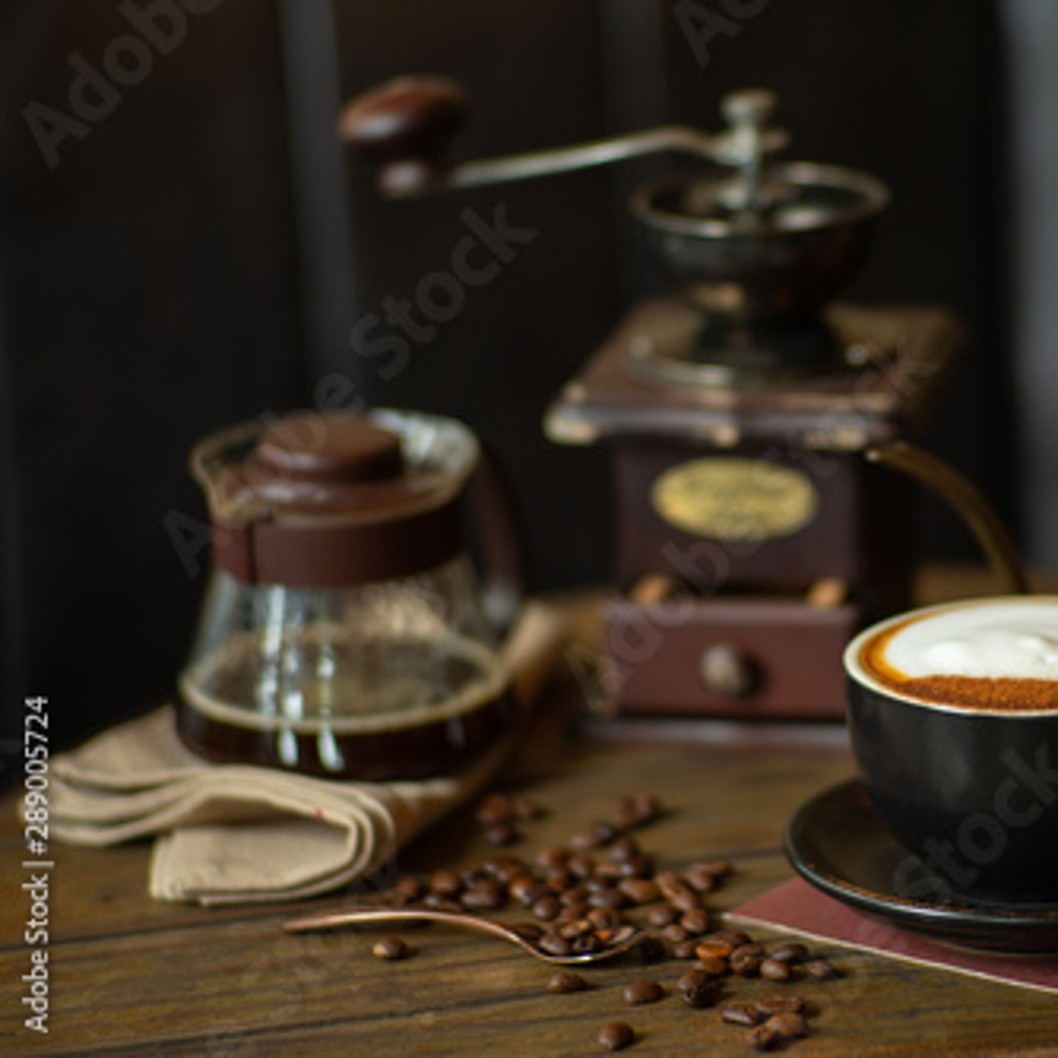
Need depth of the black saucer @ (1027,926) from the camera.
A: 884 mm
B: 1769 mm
A: 884 mm

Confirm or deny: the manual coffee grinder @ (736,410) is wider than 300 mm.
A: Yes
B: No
B: No

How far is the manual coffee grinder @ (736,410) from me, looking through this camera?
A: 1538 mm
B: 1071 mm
B: 1071 mm

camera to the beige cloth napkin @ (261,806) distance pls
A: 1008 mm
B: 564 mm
A: 1008 mm

